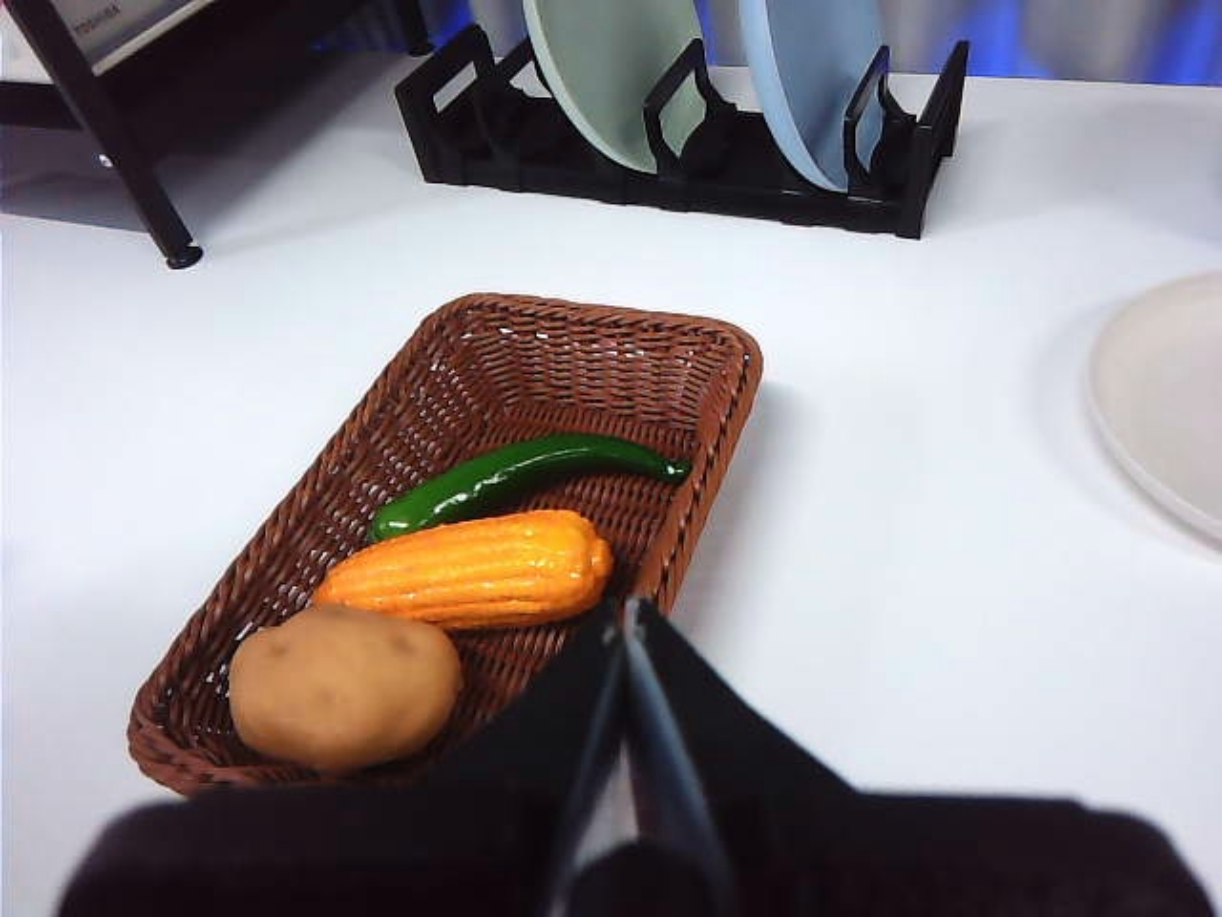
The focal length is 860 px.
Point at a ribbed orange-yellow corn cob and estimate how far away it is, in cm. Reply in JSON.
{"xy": [524, 568], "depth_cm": 36.4}
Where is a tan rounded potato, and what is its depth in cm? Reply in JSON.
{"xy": [340, 688], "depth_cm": 32.2}
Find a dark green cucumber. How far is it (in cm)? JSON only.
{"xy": [499, 476], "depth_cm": 42.2}
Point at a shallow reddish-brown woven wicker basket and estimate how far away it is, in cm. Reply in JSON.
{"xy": [499, 371], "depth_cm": 49.8}
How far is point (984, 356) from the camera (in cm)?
49.7
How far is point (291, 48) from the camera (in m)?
0.74
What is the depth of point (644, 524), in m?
0.43
